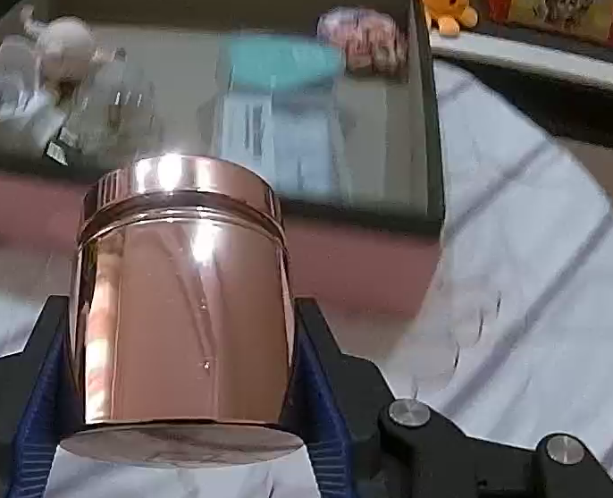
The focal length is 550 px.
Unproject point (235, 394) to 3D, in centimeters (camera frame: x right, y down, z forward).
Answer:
(-1.0, 2.2, 8.1)

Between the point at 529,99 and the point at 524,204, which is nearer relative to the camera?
the point at 524,204

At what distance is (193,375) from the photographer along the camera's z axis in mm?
80

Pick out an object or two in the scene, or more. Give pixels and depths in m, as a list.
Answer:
- shiny copper tin [185,304]: 0.085 m
- striped white cloth [502,367]: 0.211 m

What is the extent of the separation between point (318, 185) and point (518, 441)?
131 mm

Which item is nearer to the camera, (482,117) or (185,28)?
(482,117)

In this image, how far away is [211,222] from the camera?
95mm

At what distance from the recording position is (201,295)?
8.7 cm

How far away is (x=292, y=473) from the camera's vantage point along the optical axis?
180mm

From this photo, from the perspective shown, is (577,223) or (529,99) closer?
(577,223)

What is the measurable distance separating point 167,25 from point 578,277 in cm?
31.4

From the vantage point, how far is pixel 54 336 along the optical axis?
0.303 ft

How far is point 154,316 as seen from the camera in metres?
0.085

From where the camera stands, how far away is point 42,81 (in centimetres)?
25.3

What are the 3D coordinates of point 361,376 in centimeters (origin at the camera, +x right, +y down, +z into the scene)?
(1.0, 2.2, 9.4)

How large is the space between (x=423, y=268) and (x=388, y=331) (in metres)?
0.034

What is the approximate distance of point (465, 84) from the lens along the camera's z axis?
338 millimetres
